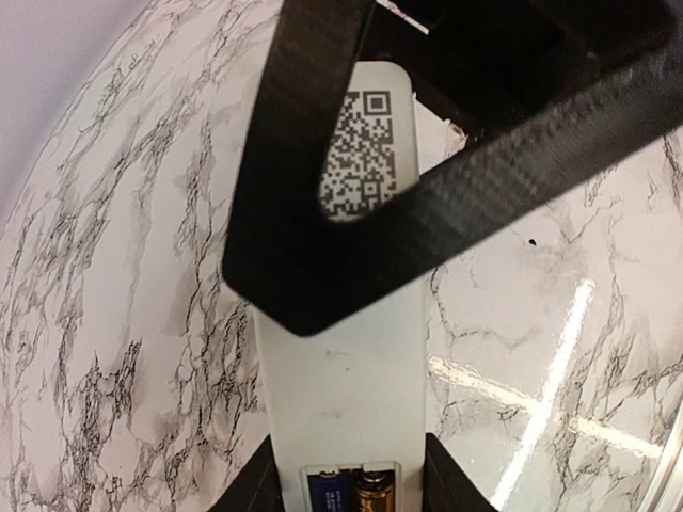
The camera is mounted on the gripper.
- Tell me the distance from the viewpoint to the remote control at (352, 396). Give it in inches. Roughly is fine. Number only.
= 3
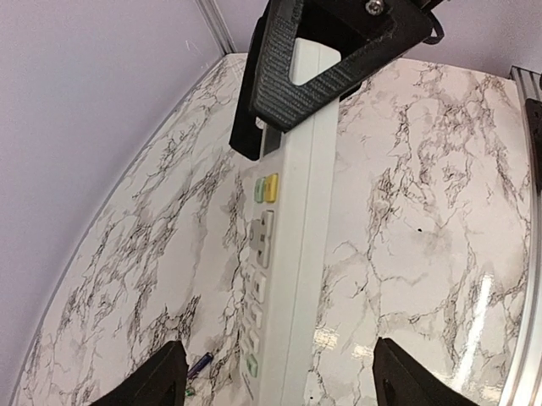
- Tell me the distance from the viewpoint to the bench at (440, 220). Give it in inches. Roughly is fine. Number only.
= 12
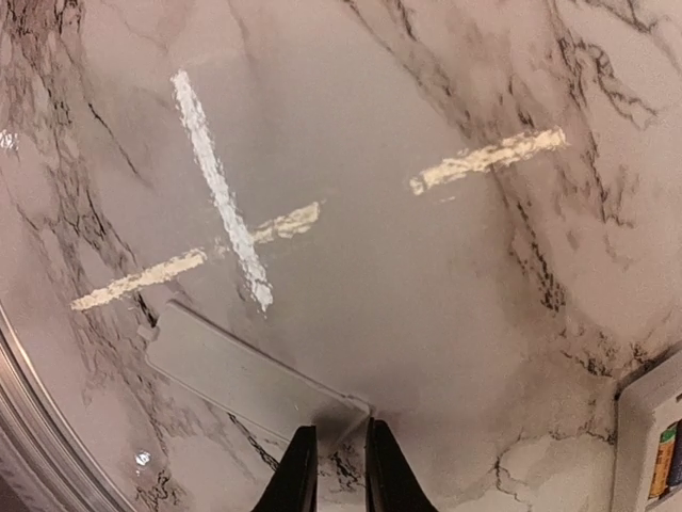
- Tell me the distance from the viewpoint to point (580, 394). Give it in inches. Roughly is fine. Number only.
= 4
